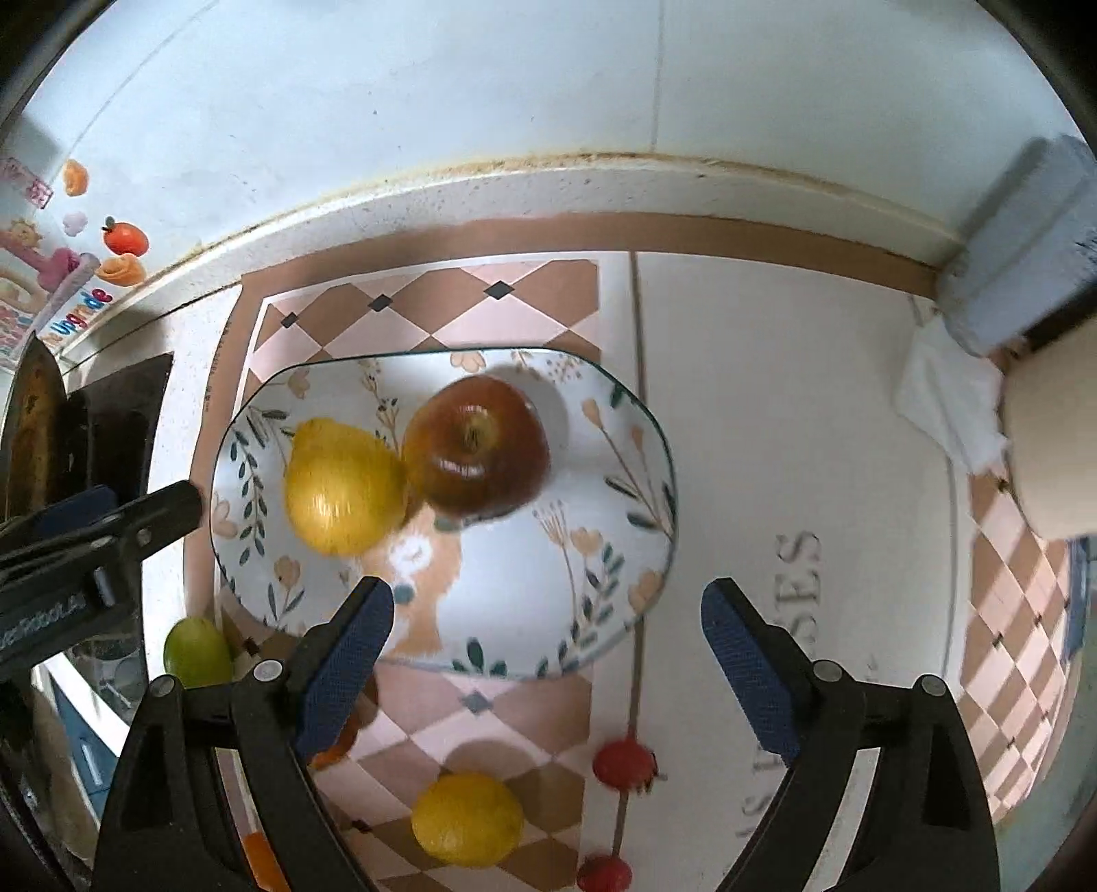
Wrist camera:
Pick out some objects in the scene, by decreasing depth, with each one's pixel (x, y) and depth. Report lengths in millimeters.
- white oval plate: [545, 589]; 201 mm
- yellow lemon: [345, 489]; 167 mm
- small red pomegranate: [625, 765]; 166 mm
- red apple: [478, 449]; 161 mm

